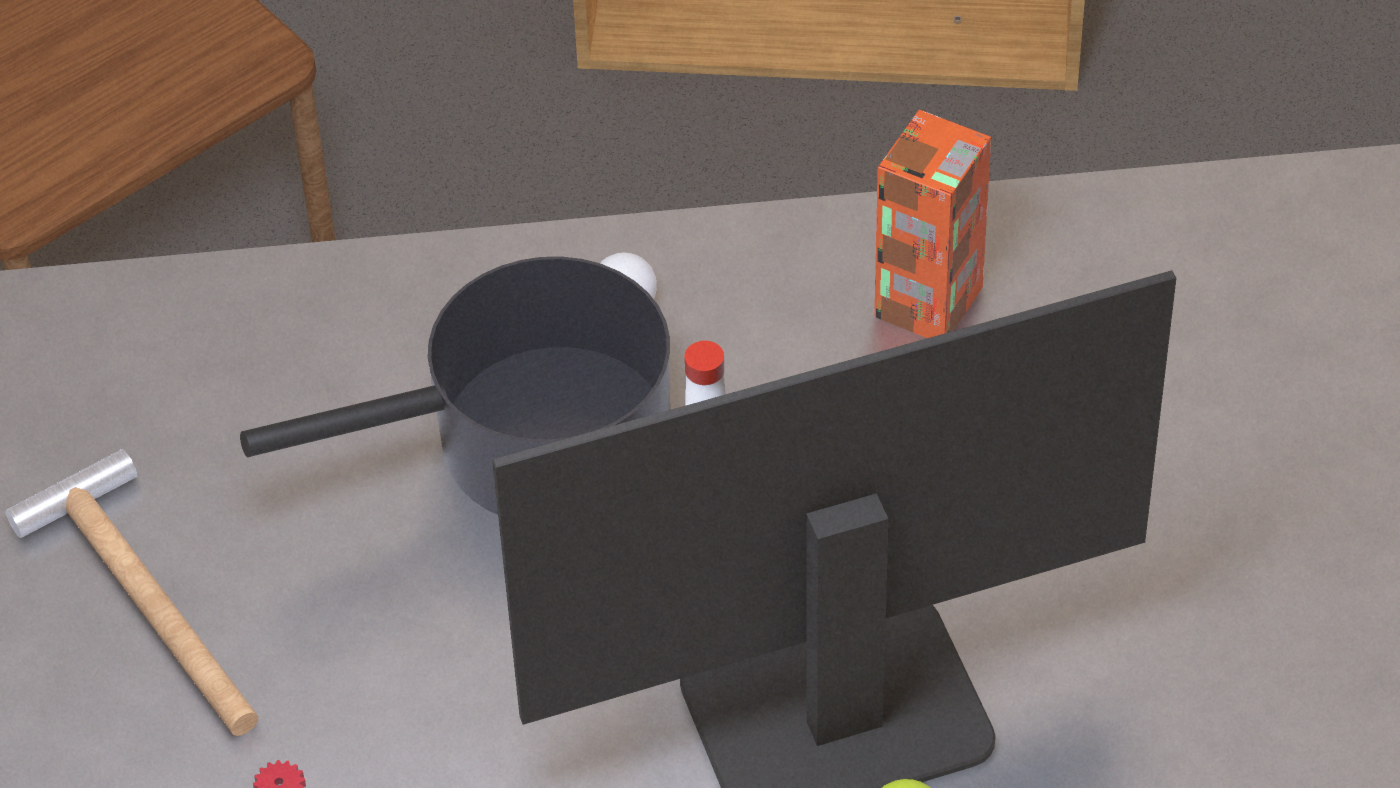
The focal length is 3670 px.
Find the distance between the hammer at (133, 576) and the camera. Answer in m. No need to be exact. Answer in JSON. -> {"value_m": 3.0}
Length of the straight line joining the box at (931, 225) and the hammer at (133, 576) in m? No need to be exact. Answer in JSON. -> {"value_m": 0.7}
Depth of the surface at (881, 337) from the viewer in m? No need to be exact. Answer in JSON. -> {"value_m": 3.2}
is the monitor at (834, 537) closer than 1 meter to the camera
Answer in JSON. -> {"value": false}
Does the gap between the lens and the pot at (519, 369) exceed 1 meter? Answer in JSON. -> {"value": true}
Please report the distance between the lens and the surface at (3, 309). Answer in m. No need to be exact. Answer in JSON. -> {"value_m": 3.2}
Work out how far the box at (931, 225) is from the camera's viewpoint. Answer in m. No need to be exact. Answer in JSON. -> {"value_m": 3.1}
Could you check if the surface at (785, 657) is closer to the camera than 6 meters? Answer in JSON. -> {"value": true}
